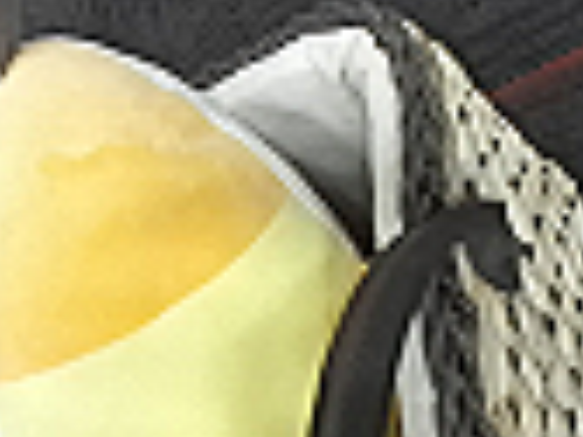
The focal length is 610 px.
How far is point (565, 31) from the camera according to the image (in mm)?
408

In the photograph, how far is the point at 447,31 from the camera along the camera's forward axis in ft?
1.473

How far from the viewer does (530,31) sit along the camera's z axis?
419 mm

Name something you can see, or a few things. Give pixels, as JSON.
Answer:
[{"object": "yellow plush", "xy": [142, 308]}, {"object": "basket", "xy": [524, 357]}]

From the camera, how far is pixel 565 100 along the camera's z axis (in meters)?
0.405

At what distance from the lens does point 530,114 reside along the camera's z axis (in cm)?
41.6
